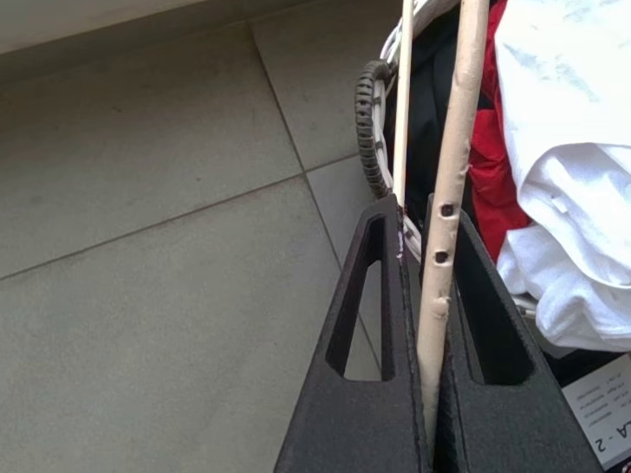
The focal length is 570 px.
* **the spot at pixel (348, 82) distance from viewpoint (inches):** 32.1
* **the spot at pixel (549, 11) distance from viewpoint (inches):** 17.7
* **the spot at pixel (268, 350) distance from viewpoint (inches):** 30.4
* **the spot at pixel (566, 217) distance from viewpoint (inches):** 16.4
* **the spot at pixel (118, 312) distance from viewpoint (inches):** 29.7
* **the spot at pixel (343, 13) distance from viewpoint (inches):** 32.5
* **viewer distance to the spot at pixel (612, 347) (inches):** 17.5
